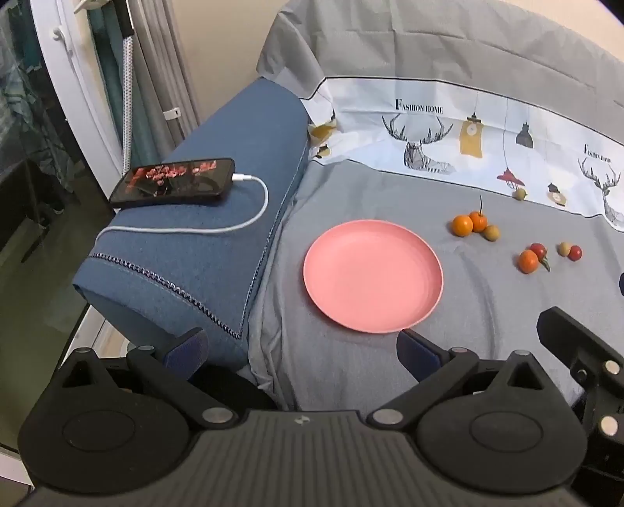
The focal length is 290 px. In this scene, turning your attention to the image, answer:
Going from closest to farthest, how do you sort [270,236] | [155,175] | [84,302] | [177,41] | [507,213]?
[155,175], [270,236], [507,213], [177,41], [84,302]

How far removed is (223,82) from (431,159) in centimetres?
76.5

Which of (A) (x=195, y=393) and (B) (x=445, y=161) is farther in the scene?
(B) (x=445, y=161)

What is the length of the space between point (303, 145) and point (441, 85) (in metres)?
0.38

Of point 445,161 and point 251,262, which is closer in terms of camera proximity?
point 251,262

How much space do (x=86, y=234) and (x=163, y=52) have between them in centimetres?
95.7

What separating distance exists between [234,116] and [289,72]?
0.26 metres

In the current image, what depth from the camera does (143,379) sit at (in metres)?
0.07

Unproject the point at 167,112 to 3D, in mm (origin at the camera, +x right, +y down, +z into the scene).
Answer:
(-401, -436, 703)

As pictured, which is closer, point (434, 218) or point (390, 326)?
point (390, 326)

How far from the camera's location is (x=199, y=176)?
0.33 metres

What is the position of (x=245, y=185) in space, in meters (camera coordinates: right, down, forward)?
(-0.076, -0.098, 0.364)

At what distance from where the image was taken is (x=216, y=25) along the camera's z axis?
702 millimetres

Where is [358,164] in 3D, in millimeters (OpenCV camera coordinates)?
(121, -212, 608)

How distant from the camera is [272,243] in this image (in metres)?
0.46

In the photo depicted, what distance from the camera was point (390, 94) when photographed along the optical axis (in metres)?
0.62

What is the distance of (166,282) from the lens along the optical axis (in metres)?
0.26

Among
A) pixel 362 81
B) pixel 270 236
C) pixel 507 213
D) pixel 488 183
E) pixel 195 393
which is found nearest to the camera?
pixel 195 393

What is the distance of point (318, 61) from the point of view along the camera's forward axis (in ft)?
1.91

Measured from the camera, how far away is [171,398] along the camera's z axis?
6.4 cm

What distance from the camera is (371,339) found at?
1.165ft

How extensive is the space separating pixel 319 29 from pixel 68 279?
132.8cm

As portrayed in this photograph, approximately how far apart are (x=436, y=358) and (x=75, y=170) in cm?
204.3
